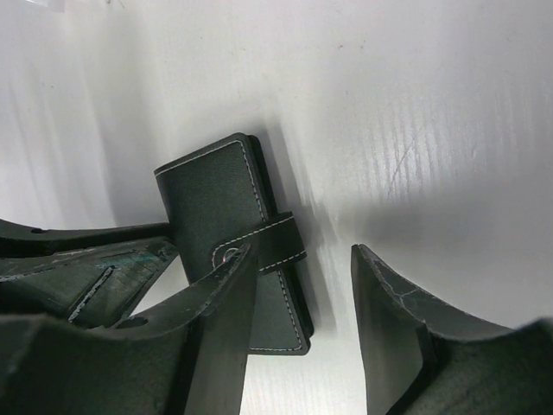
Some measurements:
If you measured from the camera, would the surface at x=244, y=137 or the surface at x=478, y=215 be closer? The surface at x=478, y=215 is closest.
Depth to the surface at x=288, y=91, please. 6.5 inches or so.
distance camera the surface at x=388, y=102 5.4 inches.
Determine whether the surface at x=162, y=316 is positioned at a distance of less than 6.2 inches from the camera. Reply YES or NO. YES
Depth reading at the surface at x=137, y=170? 10.0 inches from the camera.
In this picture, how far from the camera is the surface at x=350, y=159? I'd estimate 5.9 inches.
